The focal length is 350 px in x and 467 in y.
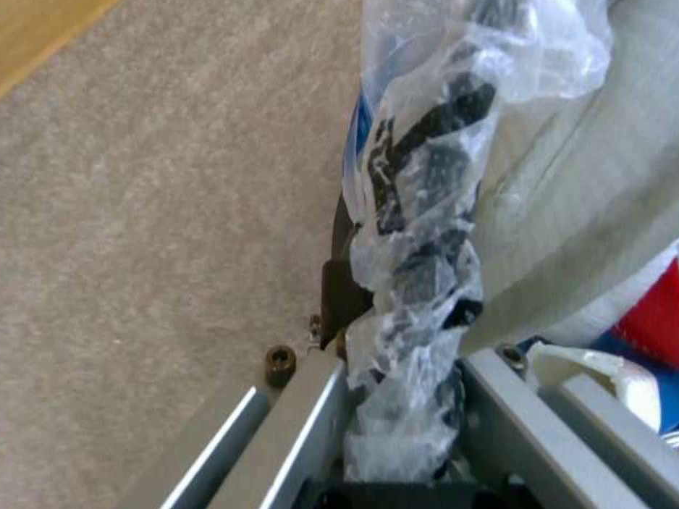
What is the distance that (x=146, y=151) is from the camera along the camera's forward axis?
1.297 ft

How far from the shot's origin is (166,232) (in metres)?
0.39

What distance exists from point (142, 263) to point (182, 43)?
20.2 centimetres

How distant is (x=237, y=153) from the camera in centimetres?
40.2

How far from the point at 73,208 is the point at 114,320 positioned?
107 millimetres

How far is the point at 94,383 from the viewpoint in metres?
0.36

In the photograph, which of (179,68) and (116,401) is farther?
(179,68)

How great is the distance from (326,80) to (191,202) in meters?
0.19

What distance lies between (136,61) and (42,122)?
0.12 m

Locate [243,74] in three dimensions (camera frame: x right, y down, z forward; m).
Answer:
(-0.114, -0.160, 0.413)

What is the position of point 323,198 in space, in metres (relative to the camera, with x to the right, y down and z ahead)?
(-0.018, -0.048, 0.402)

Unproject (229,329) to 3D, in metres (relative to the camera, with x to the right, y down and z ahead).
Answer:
(-0.120, 0.062, 0.380)

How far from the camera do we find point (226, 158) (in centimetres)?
40.0

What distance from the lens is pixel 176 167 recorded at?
1.298 feet

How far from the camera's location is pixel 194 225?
15.35 inches

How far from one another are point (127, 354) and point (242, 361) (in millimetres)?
124

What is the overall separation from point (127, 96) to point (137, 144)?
47 millimetres

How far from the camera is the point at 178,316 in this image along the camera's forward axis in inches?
14.90

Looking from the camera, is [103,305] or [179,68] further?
[179,68]

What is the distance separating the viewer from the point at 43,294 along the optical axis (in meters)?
0.37
